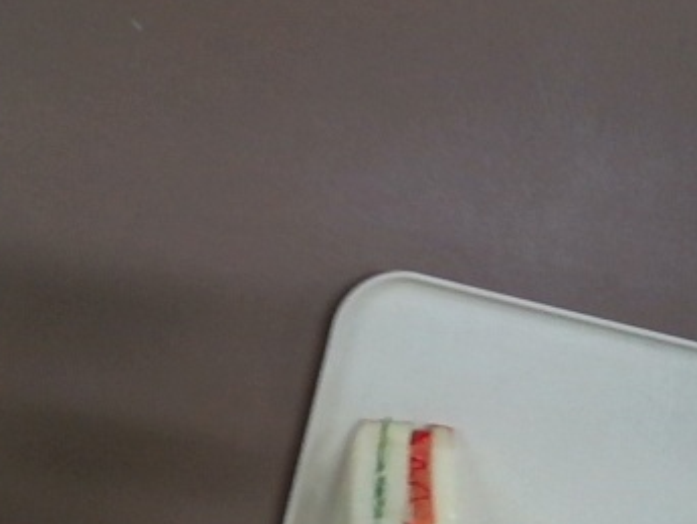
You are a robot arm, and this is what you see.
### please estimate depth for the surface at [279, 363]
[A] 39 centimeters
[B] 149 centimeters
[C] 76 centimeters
[A] 39 centimeters

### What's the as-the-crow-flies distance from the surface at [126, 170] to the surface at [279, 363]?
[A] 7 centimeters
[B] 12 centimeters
[B] 12 centimeters

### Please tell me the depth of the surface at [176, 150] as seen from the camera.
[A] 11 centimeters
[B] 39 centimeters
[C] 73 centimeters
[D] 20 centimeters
[B] 39 centimeters

